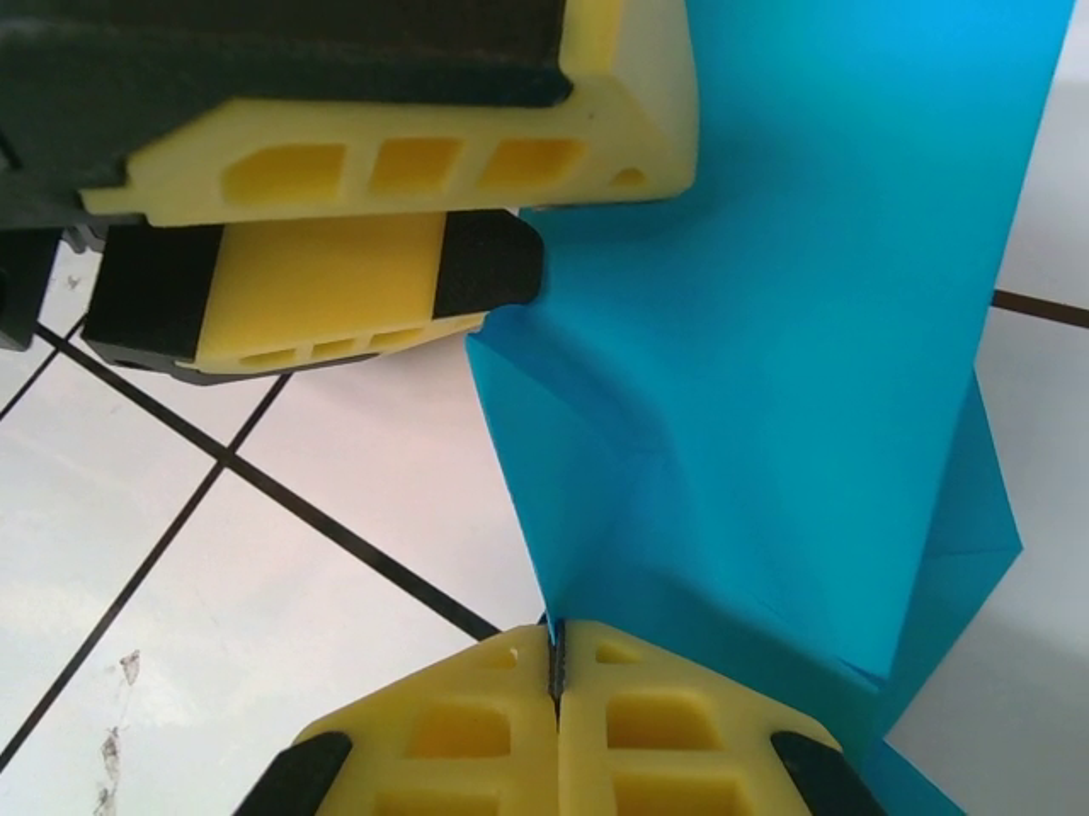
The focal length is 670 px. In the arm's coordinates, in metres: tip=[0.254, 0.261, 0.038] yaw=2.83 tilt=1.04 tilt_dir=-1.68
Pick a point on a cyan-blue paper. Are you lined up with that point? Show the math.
Cyan-blue paper: at (727, 400)
Where the gripper would land, going straight down: (613, 693)
Offset right in the image ~ 0.028 m
Offset up in the image ~ 0.040 m
Image right, in the arm's axes = (cos(yaw), sin(yaw)) = (cos(2.83), sin(2.83)) = (-0.952, 0.307)
Image up, in the arm's axes = (-sin(yaw), cos(yaw)) = (-0.307, -0.952)
Move = offset right * image right + offset up * image up = 0.028 * (-0.952, 0.307) + 0.040 * (-0.307, -0.952) = (-0.039, -0.029) m
Target = tip + move = (0.254, 0.261) + (-0.039, -0.029) = (0.215, 0.232) m
Length of the move = sqrt((-0.039)**2 + (-0.029)**2) = 0.049 m
Lined up (within 0.02 m)? 0.049 >= 0.02, so no
